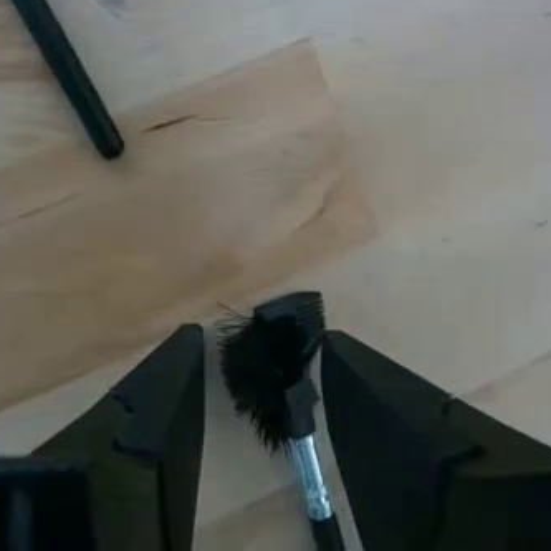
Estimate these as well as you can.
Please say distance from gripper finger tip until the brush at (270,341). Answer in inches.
0.1 inches.
